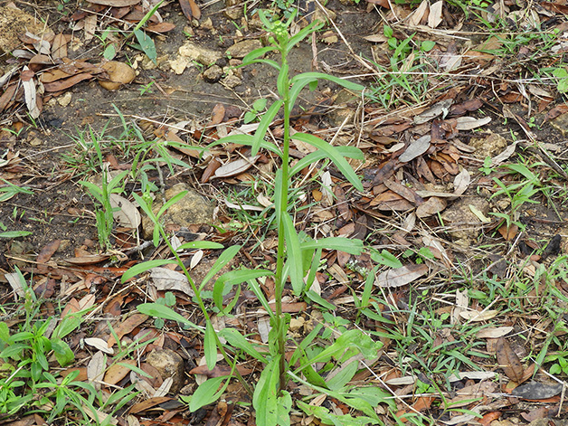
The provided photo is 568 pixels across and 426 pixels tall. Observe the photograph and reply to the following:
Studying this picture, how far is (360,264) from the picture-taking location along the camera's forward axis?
2.90m

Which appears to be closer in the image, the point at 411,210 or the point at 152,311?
the point at 152,311

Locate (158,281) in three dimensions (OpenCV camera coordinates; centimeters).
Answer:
(-67, 37, 281)

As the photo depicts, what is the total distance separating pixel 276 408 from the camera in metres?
2.06

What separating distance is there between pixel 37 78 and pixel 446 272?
9.69 feet

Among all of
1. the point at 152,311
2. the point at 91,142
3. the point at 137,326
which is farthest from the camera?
the point at 91,142

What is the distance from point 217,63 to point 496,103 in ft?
6.23

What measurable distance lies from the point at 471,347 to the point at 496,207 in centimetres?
86

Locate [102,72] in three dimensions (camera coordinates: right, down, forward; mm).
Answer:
(-1244, -962, 3585)

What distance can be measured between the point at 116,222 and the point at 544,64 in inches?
116

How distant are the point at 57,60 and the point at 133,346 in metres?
2.19

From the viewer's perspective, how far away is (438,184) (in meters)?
3.16

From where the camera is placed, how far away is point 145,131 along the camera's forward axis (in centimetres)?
338

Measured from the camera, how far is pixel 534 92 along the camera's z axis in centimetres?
338

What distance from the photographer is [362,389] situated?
95.5 inches

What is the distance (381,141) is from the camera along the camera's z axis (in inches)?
128

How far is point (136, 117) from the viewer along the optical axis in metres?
3.42

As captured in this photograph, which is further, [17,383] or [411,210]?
[411,210]

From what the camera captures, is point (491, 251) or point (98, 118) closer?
point (491, 251)

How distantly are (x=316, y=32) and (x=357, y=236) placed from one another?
174cm

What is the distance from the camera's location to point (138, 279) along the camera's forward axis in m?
2.83

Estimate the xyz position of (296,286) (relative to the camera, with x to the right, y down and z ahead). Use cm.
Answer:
(4, 25, 179)

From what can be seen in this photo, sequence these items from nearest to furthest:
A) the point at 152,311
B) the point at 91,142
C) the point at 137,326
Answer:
the point at 152,311
the point at 137,326
the point at 91,142
